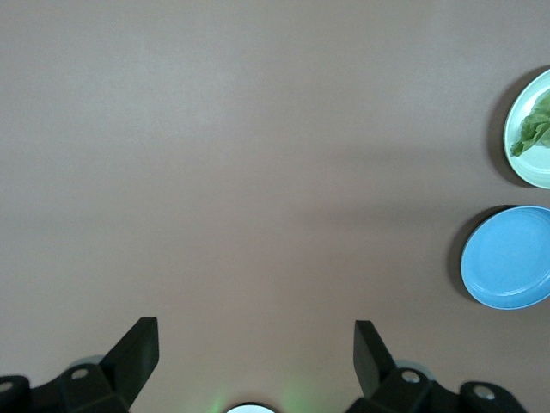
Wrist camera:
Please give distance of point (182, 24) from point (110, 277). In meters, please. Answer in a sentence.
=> The real-world distance between point (182, 24) and point (110, 277) is approximately 0.456 metres.
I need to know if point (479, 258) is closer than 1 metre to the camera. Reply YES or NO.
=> YES
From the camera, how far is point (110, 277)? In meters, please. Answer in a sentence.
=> The distance between the lens and point (110, 277) is 0.618 metres.
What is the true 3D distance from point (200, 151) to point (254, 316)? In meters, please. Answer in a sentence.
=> As the crow flies, point (200, 151) to point (254, 316) is 0.323 metres.
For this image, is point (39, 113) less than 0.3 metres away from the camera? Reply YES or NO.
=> NO
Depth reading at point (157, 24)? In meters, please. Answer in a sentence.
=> From the viewpoint of this photo, point (157, 24) is 0.506 metres away.
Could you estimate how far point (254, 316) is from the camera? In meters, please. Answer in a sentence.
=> Looking through the camera, point (254, 316) is about 0.640 metres away.
